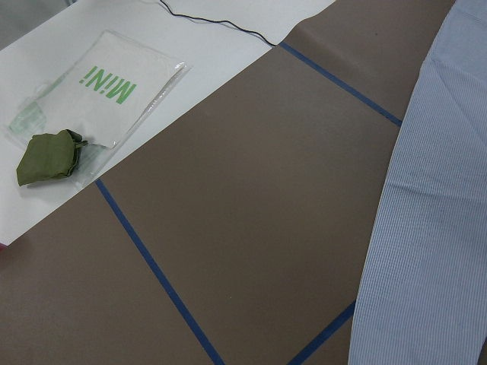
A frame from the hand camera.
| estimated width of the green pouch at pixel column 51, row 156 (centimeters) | 12.6 |
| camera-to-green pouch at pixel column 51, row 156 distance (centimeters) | 70.9 |
